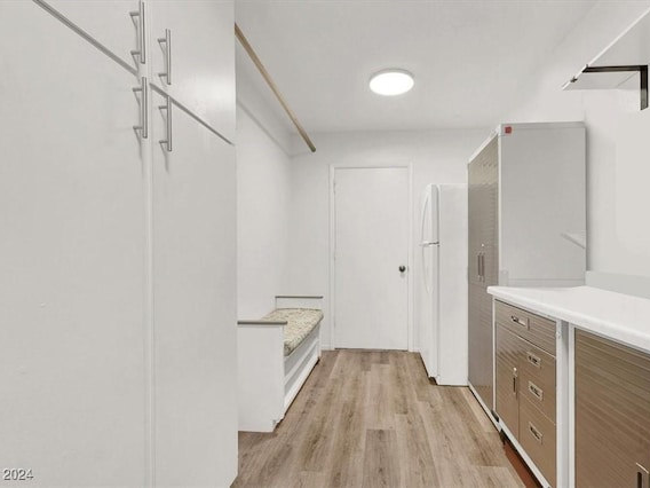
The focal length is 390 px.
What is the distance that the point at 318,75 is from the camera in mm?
3113

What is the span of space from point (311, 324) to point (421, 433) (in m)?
1.38

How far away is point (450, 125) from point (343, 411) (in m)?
3.22

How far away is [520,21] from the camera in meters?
2.36

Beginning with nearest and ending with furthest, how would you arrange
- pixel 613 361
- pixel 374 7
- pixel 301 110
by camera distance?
1. pixel 613 361
2. pixel 374 7
3. pixel 301 110

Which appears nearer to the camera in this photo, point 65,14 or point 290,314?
point 65,14

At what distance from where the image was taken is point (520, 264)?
2.34 metres

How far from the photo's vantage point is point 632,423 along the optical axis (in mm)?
1121

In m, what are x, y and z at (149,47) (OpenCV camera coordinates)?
(-0.50, -0.56, 1.15)

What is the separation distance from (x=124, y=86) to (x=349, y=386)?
9.48 ft

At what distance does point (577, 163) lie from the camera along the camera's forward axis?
2291mm

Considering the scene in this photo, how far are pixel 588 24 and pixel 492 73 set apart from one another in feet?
2.80

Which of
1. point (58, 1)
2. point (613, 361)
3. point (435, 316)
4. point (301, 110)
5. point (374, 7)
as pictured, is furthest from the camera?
point (301, 110)

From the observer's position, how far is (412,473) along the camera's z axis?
1986mm

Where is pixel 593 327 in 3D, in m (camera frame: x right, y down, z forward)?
(0.89, 0.27, 1.28)

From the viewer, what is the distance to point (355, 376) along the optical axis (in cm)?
360

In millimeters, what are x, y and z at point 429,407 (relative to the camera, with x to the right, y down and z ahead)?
(765, 1189, 2852)

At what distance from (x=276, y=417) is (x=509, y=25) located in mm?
2852

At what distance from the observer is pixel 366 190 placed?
465 cm

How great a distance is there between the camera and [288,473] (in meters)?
2.01

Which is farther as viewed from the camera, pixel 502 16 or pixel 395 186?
pixel 395 186

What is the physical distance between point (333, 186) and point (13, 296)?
13.5 feet

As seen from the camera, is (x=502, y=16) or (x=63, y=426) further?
(x=502, y=16)
